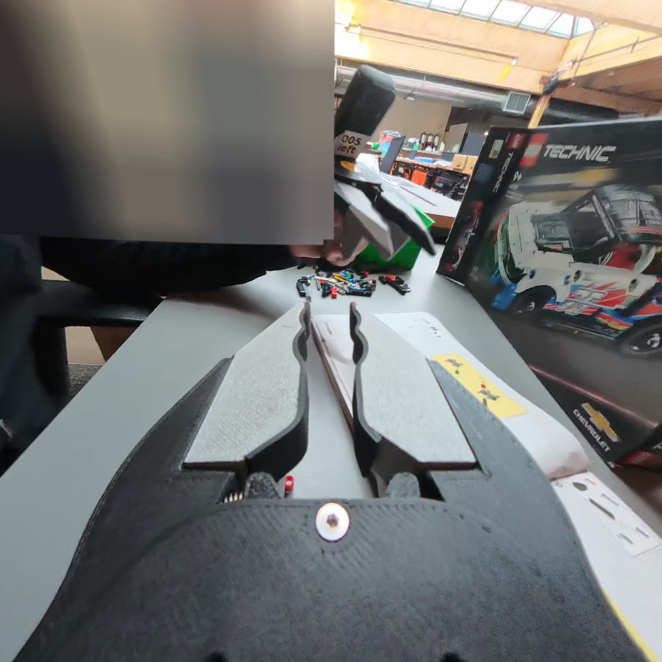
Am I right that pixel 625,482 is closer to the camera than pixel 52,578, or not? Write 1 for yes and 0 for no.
0

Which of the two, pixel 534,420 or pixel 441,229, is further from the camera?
pixel 441,229

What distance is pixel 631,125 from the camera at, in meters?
approx. 0.272m

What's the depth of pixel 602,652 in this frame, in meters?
approx. 0.038m

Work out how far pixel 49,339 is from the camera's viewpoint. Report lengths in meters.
approx. 0.394m

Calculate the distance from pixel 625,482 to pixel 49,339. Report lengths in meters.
approx. 0.681m

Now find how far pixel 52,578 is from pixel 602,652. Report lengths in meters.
approx. 0.231m

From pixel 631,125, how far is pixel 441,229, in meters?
approx. 0.516m

